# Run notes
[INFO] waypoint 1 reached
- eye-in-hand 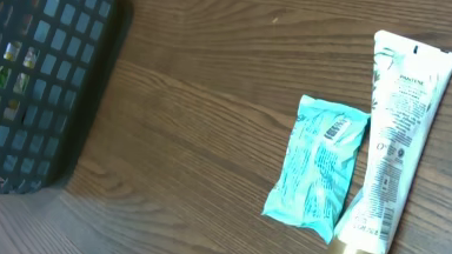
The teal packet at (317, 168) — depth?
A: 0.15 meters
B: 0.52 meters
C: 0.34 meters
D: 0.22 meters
C
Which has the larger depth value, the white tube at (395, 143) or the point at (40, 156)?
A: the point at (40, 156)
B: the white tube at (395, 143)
A
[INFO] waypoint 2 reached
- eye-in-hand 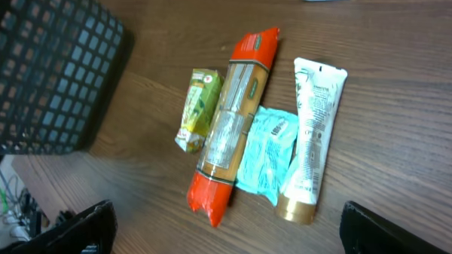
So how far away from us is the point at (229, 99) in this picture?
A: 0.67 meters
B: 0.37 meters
B
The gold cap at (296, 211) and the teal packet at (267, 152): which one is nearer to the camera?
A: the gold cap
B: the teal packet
A
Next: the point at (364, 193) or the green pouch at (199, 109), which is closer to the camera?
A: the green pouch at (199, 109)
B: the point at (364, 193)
B
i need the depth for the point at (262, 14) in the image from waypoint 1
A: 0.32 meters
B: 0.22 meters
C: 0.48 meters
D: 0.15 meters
C
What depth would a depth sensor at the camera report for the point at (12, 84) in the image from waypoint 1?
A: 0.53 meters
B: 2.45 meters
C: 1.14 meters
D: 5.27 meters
A
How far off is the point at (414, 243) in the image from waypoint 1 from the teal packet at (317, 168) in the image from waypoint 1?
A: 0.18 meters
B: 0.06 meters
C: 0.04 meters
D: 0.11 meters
D
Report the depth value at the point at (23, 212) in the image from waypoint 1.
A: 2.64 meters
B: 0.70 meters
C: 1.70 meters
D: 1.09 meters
B
